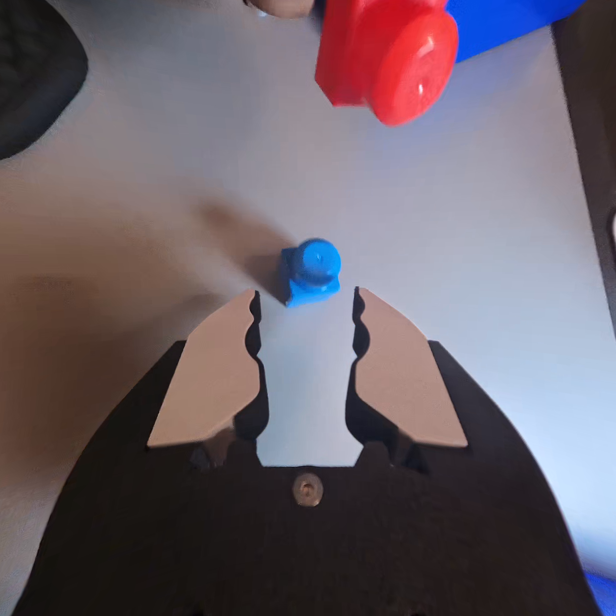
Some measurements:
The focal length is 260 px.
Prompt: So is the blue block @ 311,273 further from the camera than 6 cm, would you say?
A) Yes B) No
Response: A) Yes

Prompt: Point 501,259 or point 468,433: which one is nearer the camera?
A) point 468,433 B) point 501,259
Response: A) point 468,433

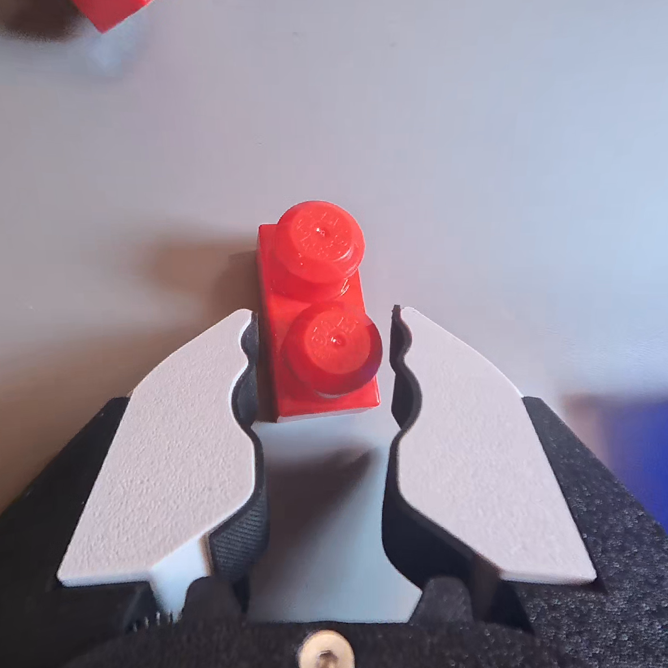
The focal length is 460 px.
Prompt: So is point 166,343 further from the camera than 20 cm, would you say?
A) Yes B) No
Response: B) No

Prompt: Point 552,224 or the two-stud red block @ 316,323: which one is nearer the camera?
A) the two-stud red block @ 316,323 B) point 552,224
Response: A) the two-stud red block @ 316,323

